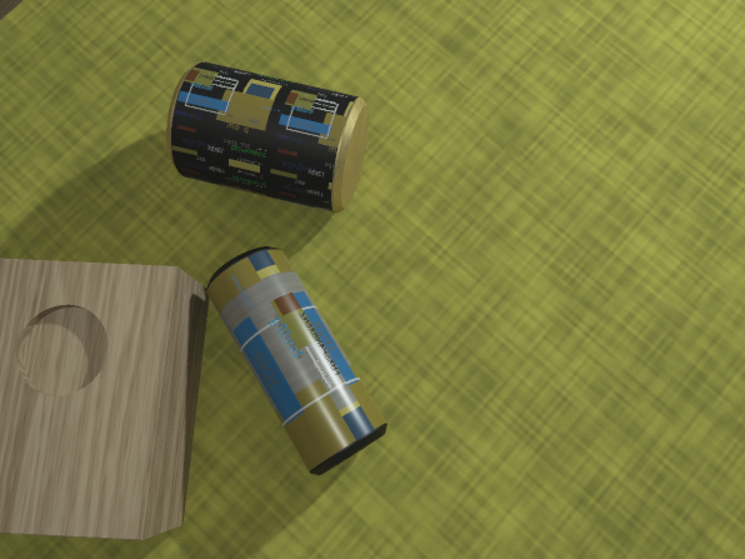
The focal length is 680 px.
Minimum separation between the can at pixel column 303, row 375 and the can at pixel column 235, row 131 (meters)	0.031
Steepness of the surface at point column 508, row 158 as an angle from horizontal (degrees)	0
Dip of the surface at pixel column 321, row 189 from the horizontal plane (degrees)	60
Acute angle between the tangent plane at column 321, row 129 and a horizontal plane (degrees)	3
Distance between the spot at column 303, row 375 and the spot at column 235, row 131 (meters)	0.148
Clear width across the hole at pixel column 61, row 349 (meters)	0.050
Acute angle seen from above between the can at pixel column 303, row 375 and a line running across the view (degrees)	59
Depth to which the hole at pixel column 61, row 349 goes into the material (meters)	0.007
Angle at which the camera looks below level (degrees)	77
